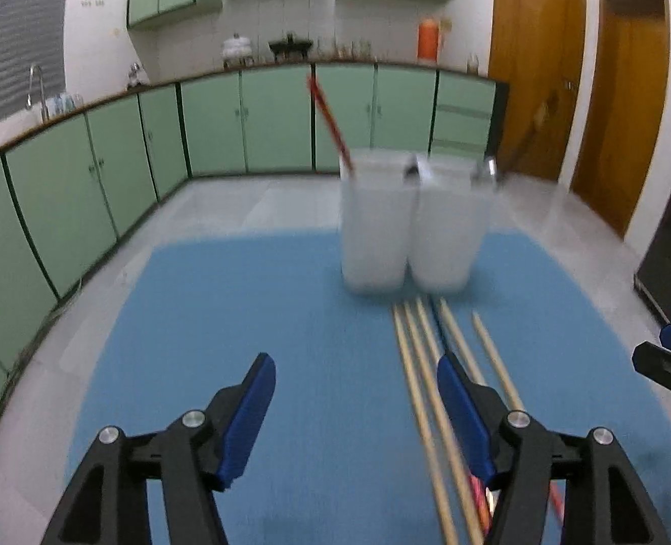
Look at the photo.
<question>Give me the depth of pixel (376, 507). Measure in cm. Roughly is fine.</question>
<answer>15</answer>
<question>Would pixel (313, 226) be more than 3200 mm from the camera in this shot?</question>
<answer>Nope</answer>
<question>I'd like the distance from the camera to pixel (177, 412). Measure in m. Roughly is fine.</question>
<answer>0.20</answer>
